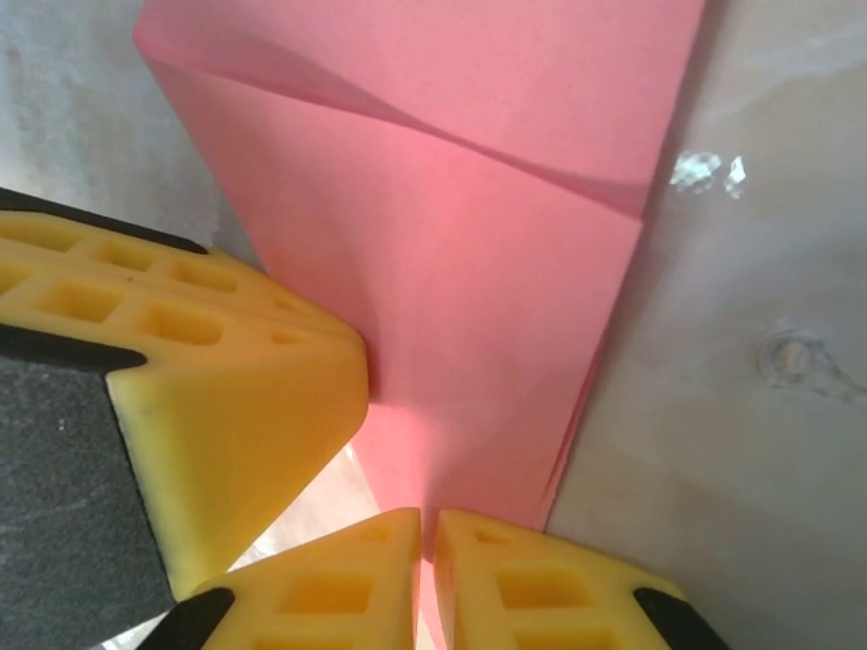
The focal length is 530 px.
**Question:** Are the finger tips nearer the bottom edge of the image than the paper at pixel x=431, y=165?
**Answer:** yes

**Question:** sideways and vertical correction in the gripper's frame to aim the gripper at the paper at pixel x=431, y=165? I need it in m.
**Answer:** left 0.001 / up 0.061

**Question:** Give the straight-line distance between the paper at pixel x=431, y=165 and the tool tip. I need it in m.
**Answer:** 0.061

